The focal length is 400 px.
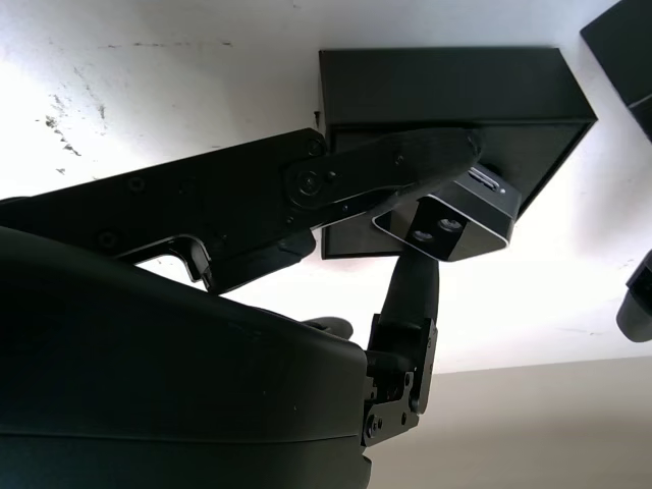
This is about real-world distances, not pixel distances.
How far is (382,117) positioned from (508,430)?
2.308 ft

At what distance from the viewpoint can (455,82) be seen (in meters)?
0.130

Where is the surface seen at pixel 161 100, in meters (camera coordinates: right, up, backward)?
(-0.066, 0.055, -0.151)

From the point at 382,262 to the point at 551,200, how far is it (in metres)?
0.113

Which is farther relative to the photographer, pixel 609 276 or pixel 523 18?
pixel 609 276

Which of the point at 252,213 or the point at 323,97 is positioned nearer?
the point at 252,213

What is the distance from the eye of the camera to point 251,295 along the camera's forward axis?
1.011 feet

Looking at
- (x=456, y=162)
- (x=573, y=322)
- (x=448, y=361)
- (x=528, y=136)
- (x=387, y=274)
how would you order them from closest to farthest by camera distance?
(x=456, y=162) → (x=528, y=136) → (x=387, y=274) → (x=573, y=322) → (x=448, y=361)

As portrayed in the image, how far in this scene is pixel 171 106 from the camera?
0.154 metres

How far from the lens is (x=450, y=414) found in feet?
2.190

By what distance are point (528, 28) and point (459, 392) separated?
0.661 m

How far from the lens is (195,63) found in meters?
0.139

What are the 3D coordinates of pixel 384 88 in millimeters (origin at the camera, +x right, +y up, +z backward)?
(16, 50, -127)

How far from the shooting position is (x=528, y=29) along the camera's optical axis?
13.8cm

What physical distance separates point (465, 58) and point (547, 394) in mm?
713

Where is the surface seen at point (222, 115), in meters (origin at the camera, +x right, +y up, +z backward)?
(-0.045, 0.052, -0.159)

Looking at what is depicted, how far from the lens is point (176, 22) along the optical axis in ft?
0.413

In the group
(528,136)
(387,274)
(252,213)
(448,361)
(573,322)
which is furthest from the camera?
(448,361)

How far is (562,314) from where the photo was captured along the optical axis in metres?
0.442

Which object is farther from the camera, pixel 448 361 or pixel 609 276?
pixel 448 361

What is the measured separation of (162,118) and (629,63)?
16.5 cm

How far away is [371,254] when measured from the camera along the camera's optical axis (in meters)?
0.191
